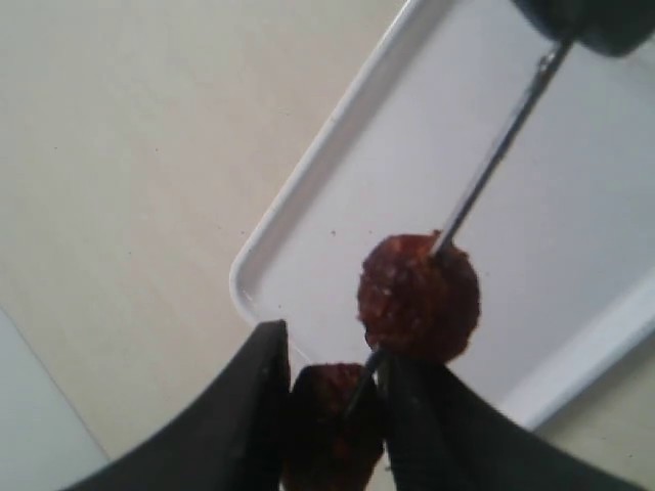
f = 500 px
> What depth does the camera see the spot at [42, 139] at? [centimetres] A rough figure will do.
About 40 centimetres
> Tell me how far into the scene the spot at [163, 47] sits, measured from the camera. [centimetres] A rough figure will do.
About 34 centimetres
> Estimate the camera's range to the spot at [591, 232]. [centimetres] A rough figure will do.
About 25 centimetres
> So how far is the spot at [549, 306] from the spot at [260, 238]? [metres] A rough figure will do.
About 0.17 metres
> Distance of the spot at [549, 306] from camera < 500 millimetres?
Yes
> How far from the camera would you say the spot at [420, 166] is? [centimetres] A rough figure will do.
About 28 centimetres
